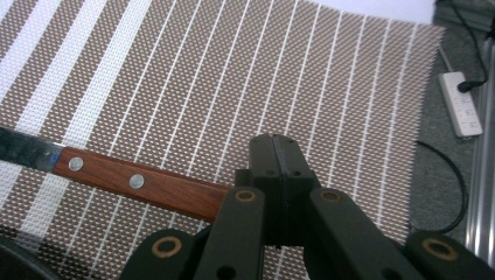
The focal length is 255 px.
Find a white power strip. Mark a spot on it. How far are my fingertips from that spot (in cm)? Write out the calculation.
Where the fingertips would meet: pixel (266, 154), depth ≈ 11.2 cm
White power strip: pixel (464, 105), depth ≈ 82.2 cm
Forward = object depth - fingertip depth = 82.2 - 11.2 = 71.0 cm
Right of the fingertips ≈ 70.0 cm
Down from the fingertips ≈ -11.8 cm
Distance = sqrt(forward^2 + right^2 + down^2) = sqrt(71.0^2 + 70.0^2 + (-11.8)^2) = 100.4 cm
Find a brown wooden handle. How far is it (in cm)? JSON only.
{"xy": [133, 180], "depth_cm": 10.6}
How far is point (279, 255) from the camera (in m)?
0.11
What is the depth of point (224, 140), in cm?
12.2
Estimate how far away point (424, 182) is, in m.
0.77
